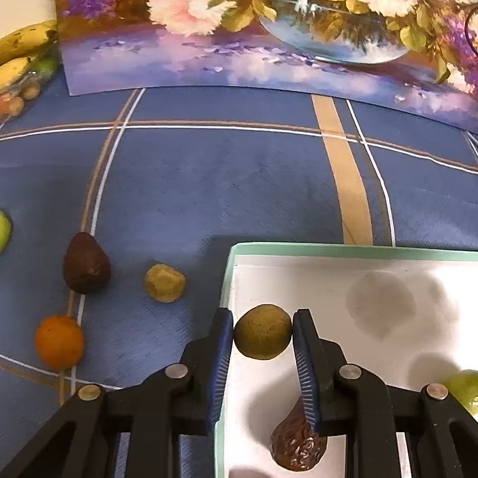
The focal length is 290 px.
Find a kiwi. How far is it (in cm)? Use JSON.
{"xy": [263, 330], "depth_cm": 11.1}
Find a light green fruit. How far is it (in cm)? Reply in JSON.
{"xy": [471, 387], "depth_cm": 14.0}
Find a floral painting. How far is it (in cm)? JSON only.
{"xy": [339, 1], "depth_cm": 21.0}
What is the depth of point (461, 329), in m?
0.193
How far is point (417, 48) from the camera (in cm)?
24.3
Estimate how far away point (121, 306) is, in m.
0.176
